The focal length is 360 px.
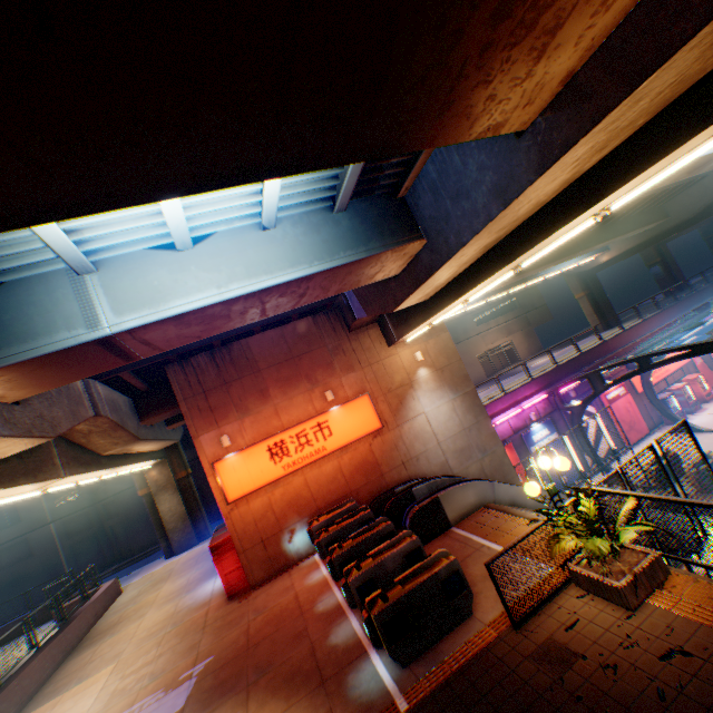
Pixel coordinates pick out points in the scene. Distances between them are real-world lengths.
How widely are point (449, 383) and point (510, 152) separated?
39.3 ft

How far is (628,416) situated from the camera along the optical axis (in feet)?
81.9

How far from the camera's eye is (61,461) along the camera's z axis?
446 inches

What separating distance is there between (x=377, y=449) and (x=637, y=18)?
1385cm

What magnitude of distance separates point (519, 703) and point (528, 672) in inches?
19.7

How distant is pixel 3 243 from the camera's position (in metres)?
5.63

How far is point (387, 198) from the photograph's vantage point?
8.91 meters

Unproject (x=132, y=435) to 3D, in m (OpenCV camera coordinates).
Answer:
(-9.03, 3.16, 14.34)

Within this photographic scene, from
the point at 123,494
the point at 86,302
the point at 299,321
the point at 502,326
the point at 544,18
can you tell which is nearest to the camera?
the point at 544,18

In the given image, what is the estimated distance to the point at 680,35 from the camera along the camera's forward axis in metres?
3.86

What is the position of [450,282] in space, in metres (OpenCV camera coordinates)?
(2.89, -2.27, 10.94)

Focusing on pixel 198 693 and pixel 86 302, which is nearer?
pixel 86 302

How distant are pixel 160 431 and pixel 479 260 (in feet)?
59.2

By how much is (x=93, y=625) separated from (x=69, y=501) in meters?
21.5

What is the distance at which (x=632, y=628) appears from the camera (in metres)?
5.29

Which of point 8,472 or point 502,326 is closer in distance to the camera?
point 8,472

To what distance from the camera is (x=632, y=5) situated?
13.7 feet

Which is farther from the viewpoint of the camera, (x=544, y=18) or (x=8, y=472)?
(x=8, y=472)

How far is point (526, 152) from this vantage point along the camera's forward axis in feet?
19.1

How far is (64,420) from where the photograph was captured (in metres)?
9.23

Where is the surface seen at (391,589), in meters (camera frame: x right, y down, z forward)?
(0.67, 4.46, 6.81)

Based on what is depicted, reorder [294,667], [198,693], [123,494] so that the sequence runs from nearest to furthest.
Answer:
[294,667]
[198,693]
[123,494]

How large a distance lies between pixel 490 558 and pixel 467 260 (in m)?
6.75
